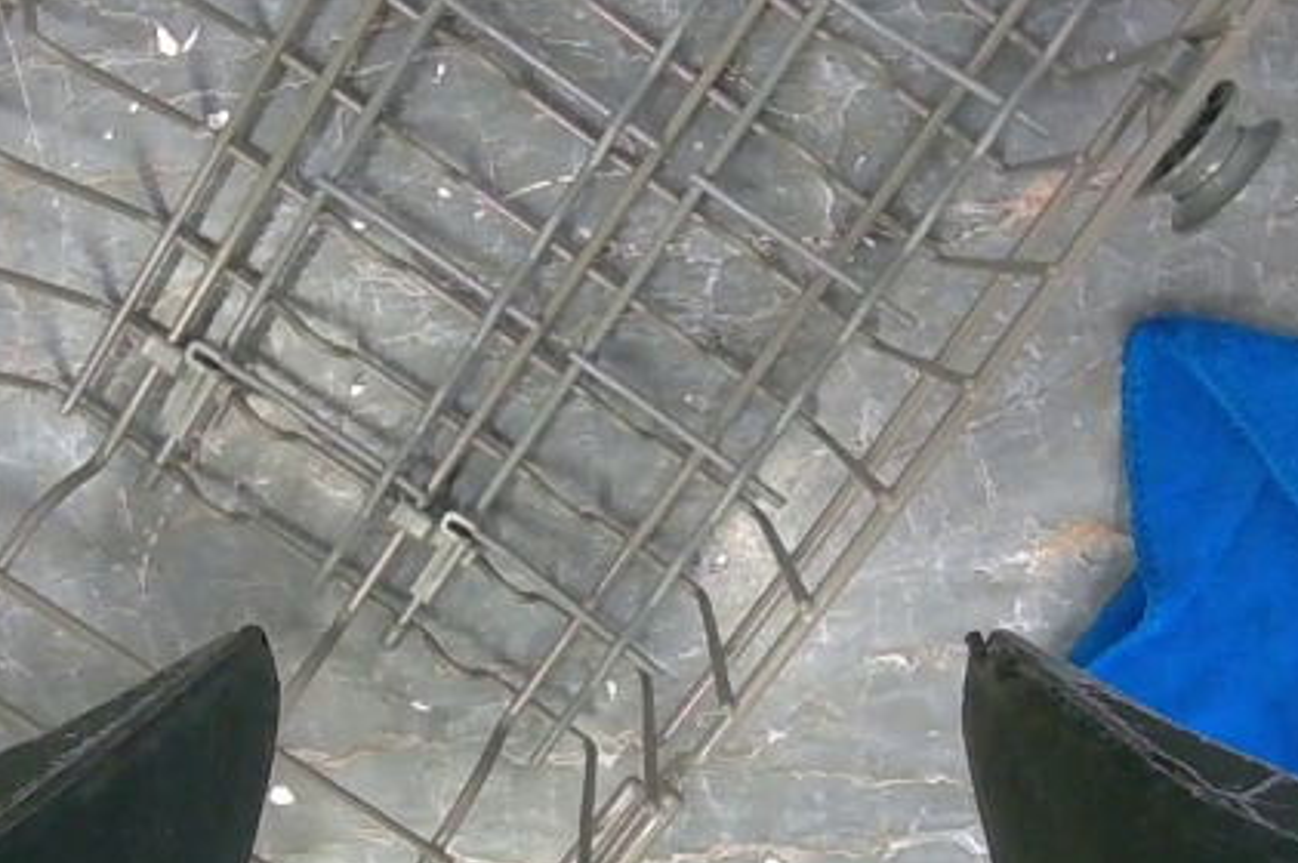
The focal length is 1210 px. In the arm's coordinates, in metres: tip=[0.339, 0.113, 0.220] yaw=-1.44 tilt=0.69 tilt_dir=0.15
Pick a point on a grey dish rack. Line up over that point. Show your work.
Grey dish rack: pixel (467, 254)
Where the gripper would land: (627, 456)
Gap right in the image: about -0.045 m
Gap up in the image: about 0.058 m
Image right, in the arm's axes = (cos(yaw), sin(yaw)) = (cos(-1.44), sin(-1.44)) = (0.130, -0.991)
Image up, in the arm's axes = (-sin(yaw), cos(yaw)) = (0.991, 0.130)
Move = gap right * image right + gap up * image up = -0.045 * (0.130, -0.991) + 0.058 * (0.991, 0.130) = (0.052, 0.052) m
Goal = tip + move = (0.339, 0.113) + (0.052, 0.052) = (0.391, 0.165) m
Distance to move = sqrt(0.052^2 + 0.052^2) = 0.074 m
Already lined up (within 0.02 m)? 0.074 >= 0.02, so no
